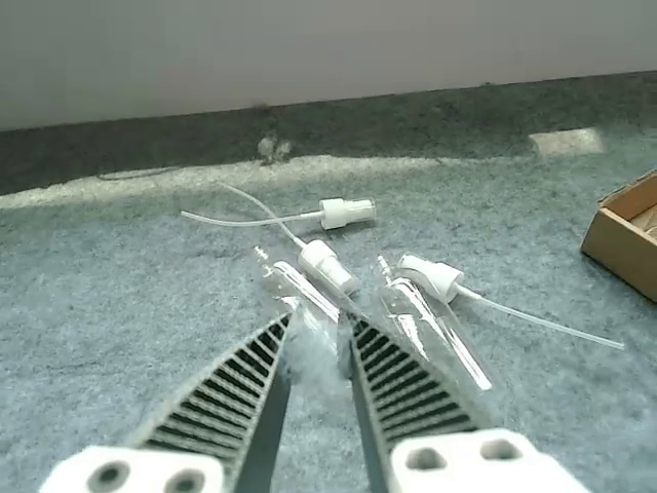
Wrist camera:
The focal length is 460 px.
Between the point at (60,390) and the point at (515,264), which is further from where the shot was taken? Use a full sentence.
Measured from the camera, the farther of the point at (515,264) and the point at (60,390) is the point at (515,264).

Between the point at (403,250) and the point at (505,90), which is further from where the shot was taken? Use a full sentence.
Measured from the camera, the farther of the point at (505,90) and the point at (403,250) is the point at (505,90).

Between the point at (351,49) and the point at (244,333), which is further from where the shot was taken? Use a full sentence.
Measured from the camera, the farther of the point at (244,333) and the point at (351,49) is the point at (351,49).

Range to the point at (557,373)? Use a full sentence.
From the viewpoint of this photo, the point at (557,373) is 26.8 cm away.

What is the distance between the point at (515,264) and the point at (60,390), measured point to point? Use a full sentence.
distance from the point at (515,264) to the point at (60,390) is roughly 30.4 cm

